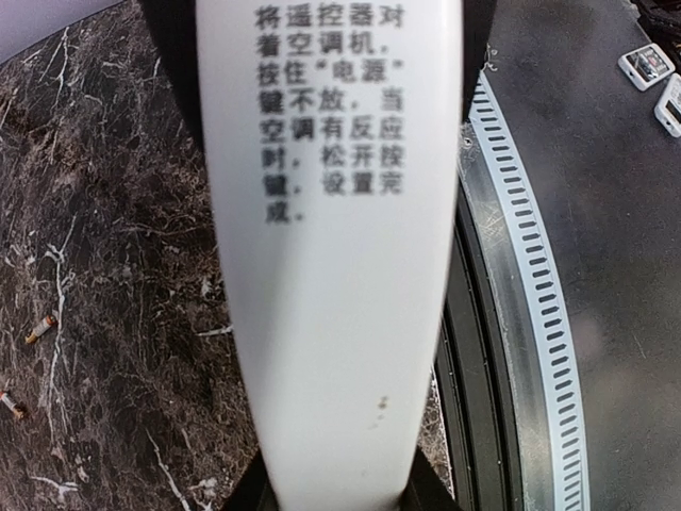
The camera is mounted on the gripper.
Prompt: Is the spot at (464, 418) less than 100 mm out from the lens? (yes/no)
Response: No.

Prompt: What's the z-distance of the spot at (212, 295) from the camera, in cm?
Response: Looks like 28.3 cm.

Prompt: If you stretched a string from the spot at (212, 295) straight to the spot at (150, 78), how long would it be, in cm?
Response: They're about 26.3 cm apart.

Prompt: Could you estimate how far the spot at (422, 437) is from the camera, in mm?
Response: Estimated at 250 mm.

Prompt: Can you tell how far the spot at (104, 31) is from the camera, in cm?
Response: I'd estimate 37.6 cm.

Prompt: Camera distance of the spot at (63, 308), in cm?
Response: Roughly 28.4 cm.

